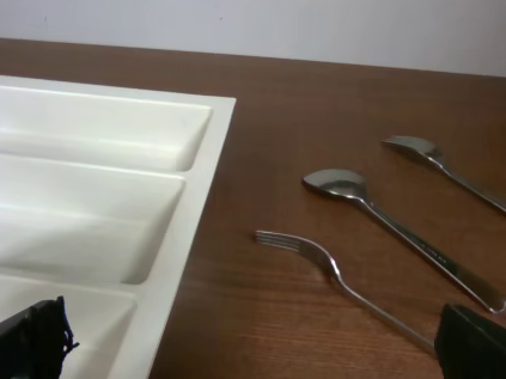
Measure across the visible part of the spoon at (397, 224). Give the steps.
Real size ≈ 17.7 cm
Edges: (317, 171), (502, 295)
Size in the image = √((502 - 317)² + (295 - 171)²) = 223 px
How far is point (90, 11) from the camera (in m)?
0.568
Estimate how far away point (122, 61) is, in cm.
56.0
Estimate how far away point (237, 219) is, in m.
0.330
